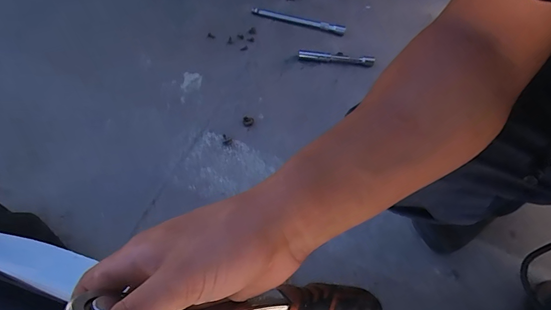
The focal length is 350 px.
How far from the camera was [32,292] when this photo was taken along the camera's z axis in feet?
1.50

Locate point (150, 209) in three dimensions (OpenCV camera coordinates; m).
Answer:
(-0.223, 0.096, 0.616)

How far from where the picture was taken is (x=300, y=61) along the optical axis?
82.2cm

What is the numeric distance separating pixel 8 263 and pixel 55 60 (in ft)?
1.61

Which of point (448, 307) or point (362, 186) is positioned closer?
point (362, 186)

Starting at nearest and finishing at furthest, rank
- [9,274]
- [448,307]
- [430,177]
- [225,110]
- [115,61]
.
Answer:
[430,177], [9,274], [448,307], [225,110], [115,61]

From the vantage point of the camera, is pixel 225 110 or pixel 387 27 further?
pixel 387 27

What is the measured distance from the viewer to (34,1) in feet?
2.49

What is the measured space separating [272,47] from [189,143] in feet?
1.05

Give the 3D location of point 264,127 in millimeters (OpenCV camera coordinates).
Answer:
(-23, -56, 730)

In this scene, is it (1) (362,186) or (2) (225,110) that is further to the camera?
(2) (225,110)

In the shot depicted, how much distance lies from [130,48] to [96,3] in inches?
4.85

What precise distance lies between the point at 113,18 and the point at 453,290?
90.3 centimetres

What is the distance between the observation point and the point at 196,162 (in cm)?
67.3

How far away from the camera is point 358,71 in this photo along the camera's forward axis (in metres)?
0.82

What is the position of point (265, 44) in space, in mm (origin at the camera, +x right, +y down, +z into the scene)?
(-25, -264, 839)

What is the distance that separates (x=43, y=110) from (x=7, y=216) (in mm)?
265

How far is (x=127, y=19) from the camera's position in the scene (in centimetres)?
81.1

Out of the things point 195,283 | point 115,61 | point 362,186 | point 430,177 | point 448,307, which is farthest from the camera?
point 115,61

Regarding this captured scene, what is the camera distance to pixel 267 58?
32.06 inches

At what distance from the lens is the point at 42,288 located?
453 mm

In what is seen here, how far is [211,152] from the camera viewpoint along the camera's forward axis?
2.249 ft

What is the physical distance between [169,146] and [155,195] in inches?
4.05
